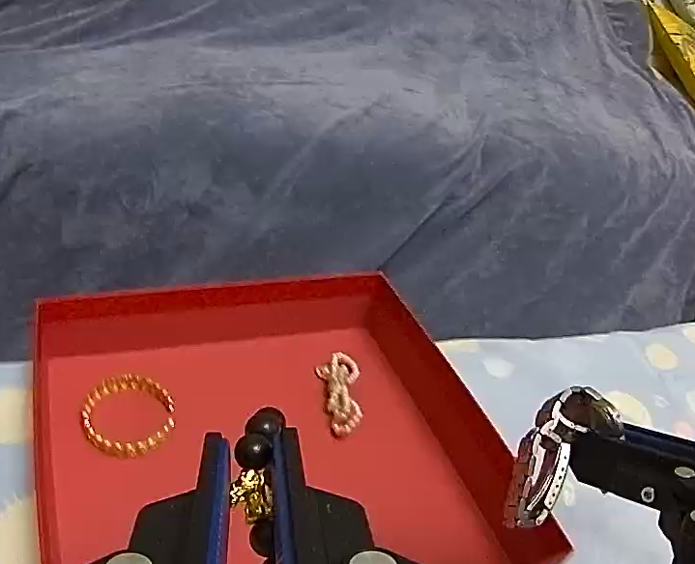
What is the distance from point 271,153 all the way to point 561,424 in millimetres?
668

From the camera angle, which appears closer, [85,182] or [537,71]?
[85,182]

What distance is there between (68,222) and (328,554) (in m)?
0.769

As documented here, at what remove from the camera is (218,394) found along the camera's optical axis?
1.214ft

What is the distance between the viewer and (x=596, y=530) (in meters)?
0.333

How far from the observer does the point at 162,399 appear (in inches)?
13.88

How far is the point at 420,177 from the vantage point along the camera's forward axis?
884mm

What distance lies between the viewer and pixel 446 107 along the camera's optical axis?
37.96 inches

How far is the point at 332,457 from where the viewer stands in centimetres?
34.9

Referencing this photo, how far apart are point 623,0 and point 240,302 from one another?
1542 mm

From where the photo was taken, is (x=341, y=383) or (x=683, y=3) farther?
(x=683, y=3)

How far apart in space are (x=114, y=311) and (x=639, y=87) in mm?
1325

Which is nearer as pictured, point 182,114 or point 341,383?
point 341,383

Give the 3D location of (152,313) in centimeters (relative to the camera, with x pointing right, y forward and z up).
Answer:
(-12.6, 37.3, -2.0)

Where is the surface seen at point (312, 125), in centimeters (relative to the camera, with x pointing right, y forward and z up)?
(-4.6, 82.8, 22.2)

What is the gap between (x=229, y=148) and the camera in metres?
0.785

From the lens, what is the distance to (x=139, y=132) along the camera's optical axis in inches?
29.26

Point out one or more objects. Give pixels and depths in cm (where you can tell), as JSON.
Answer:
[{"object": "blue-covered sofa", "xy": [177, 62], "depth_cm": 88.3}, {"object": "gold chain bracelet", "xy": [129, 414]}, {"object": "silver watch", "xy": [549, 467], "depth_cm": 19.7}, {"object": "red tray", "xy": [409, 332], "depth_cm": 40.2}, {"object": "dark bead bracelet", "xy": [259, 429]}]
